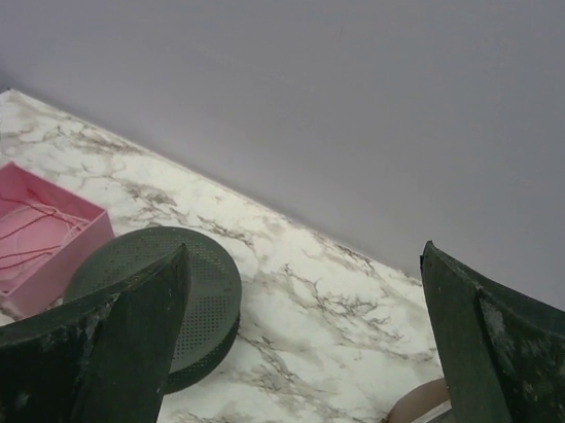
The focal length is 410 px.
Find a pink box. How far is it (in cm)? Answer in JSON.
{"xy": [45, 228], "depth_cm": 57.8}
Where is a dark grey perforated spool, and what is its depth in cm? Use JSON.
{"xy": [208, 333], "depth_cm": 45.8}
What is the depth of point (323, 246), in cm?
65.4
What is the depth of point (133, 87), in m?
0.652
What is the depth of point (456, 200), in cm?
52.8
